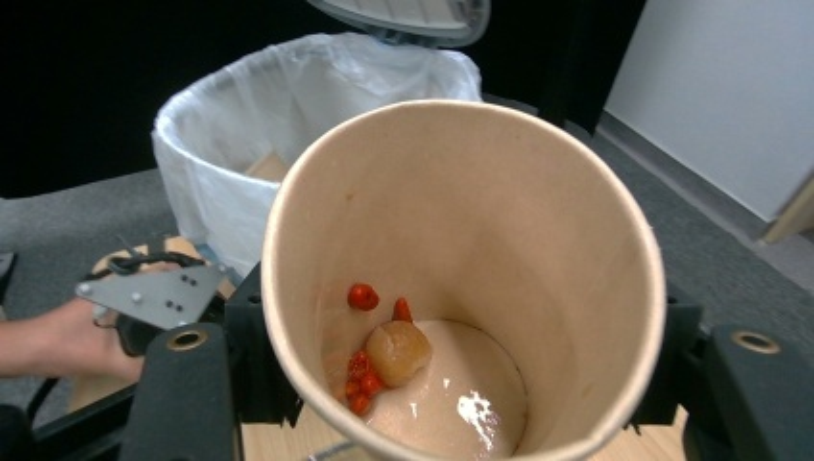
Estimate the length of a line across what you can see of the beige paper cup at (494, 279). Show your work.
Physical size ≈ 6.5 cm
Endpoints: (263, 279), (663, 279)
Size in the image = 663 − 263 = 400 px
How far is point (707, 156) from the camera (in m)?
1.41
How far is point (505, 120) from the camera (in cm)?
9.3
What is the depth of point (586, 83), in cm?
145.5
